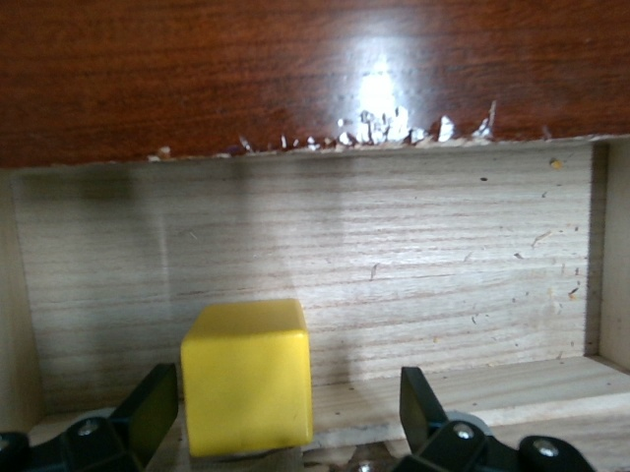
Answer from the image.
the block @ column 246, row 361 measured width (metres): 0.05
